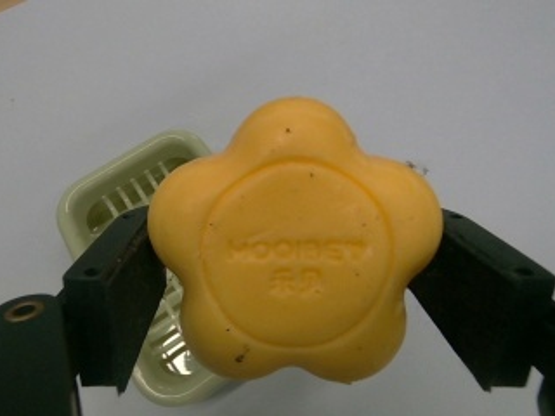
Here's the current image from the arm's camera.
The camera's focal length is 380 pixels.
Query: How far does the camera sit from the spot at pixel x=120, y=357? (in inches)
Result: About 2.7 inches.
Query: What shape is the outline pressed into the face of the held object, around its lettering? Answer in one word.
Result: Circle
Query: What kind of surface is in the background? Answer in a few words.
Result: A plain, pale grey surface
Query: How far is the spot at pixel x=417, y=144 from where the picture was taken? (in inches)
Result: About 9.2 inches.
Query: what depth is the spot at pixel x=11, y=172 at
(in inches)
Result: About 8.8 inches.
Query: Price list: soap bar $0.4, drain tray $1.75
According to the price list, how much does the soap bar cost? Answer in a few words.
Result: $0.4
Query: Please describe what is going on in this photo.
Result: A yellow, flower-shaped object that looks like a bar of soap is held between two dark gripper fingers. Behind it, a pale green slotted dish sits on a plain light grey surface. The yellow object has raised lettering on its face and a few dark specks.
